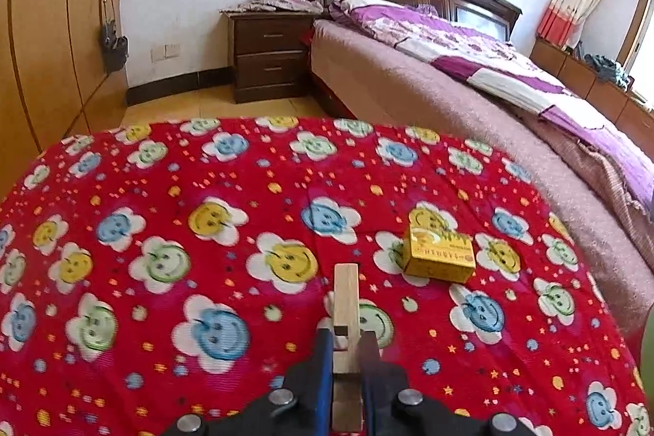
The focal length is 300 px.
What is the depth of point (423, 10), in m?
1.44
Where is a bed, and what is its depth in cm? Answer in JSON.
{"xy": [452, 83], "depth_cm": 80.7}
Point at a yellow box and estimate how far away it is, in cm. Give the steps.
Position in the image: (440, 250)
Edge pixels: (435, 278), (443, 230)
Apparent span = √((443 − 435)² + (278 − 230)²) = 49 px
Physical span ≈ 2.9 cm
Depth = focal length × physical span / apparent span = 300 × 2.9 / 49 = 17.8 cm
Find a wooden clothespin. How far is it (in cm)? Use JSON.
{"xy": [345, 299], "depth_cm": 13.2}
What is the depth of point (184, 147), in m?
0.21
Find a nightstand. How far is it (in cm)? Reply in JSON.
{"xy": [269, 53], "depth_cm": 123.6}
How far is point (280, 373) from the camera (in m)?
0.13
